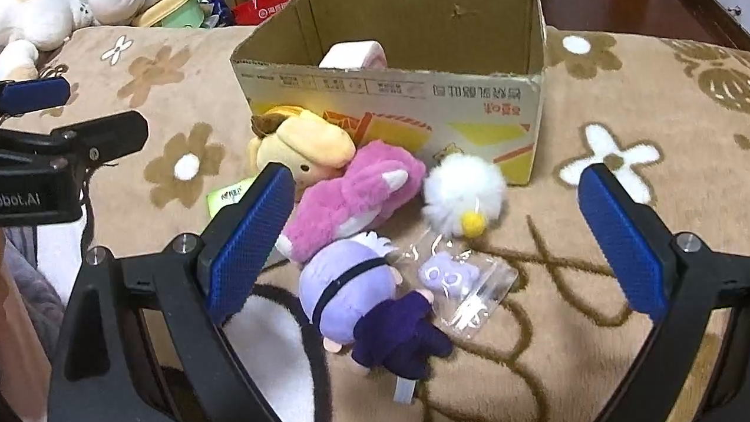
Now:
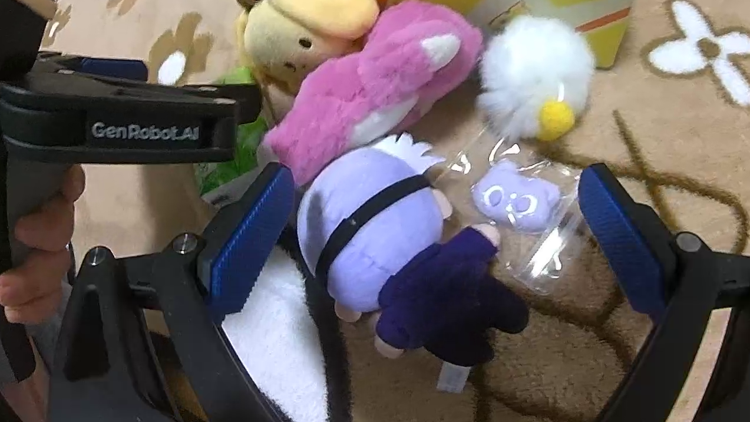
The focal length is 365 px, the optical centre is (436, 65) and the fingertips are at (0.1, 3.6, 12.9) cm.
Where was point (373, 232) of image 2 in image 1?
[351, 288]
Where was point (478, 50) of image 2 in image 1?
[421, 178]
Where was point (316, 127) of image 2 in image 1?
[315, 225]
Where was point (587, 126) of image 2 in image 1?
[505, 227]
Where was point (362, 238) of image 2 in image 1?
[344, 291]
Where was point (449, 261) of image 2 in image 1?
[400, 309]
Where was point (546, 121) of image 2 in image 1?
[465, 226]
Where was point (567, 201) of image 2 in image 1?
[484, 277]
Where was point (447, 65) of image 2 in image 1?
[399, 189]
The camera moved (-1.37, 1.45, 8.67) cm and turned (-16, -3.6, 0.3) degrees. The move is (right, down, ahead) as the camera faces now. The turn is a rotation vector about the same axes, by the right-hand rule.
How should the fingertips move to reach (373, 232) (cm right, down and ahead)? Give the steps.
Same point in image 1: (351, 288)
Lens distortion: too large to triangulate
Depth by eye: about 11.6 cm
Right of the camera: about -2.2 cm
Down from the camera: about 5.8 cm
From the fingertips = (right, down, depth) - fingertips = (-2.2, 5.8, 11.6) - (0.1, 3.6, 12.9) = (-2.3, 2.2, -1.3) cm
Between the fingers? maybe
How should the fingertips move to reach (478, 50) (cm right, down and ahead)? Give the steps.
Same point in image 1: (421, 178)
Lens distortion: small
Corrected for the turn = (421, 178) rotated by (16, 3.6, -0.3) degrees = (445, 73)
Disparity in x = 445 - 478 = -33 px
Pixels from centre = 445 - 436 = 9 px
Depth = (focal length * move right - pixels from centre * move ahead) / disparity = (365 * (-1.37) - 9 * 8.67) / (-33) = (-500.05 - 78.03) / (-33) = -578.08 / (-33) = 17.5 cm
Right of the camera = (x - centre x) * depth / focal length = (478 - 436) * 17.5 / 365 = 2.0 cm
Down from the camera = (y - centre y) * depth / focal length = (50 - 65) * 17.5 / 365 = -0.7 cm
From the fingertips = (right, down, depth) - fingertips = (2.0, -0.7, 17.5) - (0.1, 3.6, 12.9) = (1.9, -4.3, 4.6) cm
Between the fingers? no
